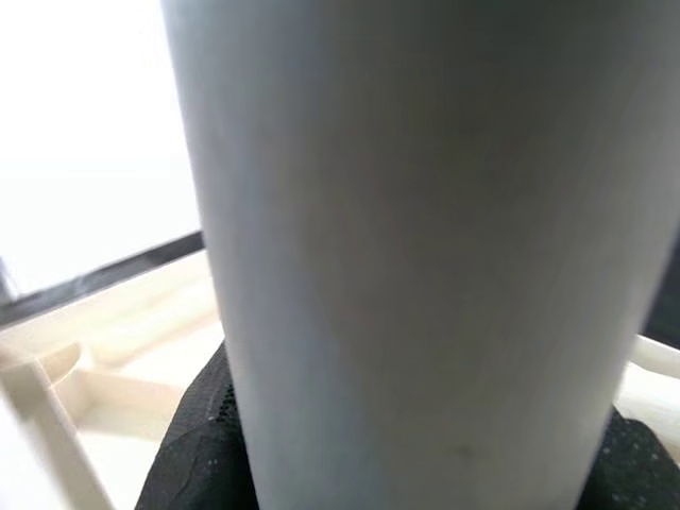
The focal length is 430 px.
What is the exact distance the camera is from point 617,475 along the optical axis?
6.1 centimetres

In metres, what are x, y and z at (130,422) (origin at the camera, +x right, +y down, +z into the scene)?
(-0.112, 0.091, 0.232)

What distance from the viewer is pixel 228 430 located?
63mm

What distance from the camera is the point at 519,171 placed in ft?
0.158

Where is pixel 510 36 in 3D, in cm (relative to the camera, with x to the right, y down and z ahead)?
(1.8, -2.2, 4.5)

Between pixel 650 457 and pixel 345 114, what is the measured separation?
0.065 m

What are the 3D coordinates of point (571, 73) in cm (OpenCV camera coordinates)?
(2.5, -1.9, 4.6)

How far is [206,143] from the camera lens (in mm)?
57

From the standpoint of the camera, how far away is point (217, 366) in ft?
0.241

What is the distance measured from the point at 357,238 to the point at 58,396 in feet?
0.864

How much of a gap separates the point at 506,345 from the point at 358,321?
18mm

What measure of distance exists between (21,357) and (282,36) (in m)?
0.313

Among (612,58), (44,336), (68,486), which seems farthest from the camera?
(44,336)

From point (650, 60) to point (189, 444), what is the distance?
0.246 feet

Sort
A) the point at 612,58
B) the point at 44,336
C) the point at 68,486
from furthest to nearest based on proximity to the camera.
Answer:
the point at 44,336
the point at 68,486
the point at 612,58

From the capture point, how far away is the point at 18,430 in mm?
224

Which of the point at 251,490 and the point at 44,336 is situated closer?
the point at 251,490

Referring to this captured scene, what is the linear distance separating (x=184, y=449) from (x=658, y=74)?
0.076m

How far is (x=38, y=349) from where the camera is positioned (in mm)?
287

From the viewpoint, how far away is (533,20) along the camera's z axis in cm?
4.4

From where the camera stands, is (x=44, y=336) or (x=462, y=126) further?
(x=44, y=336)

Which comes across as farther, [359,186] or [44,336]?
[44,336]

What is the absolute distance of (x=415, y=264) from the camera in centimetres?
5.2
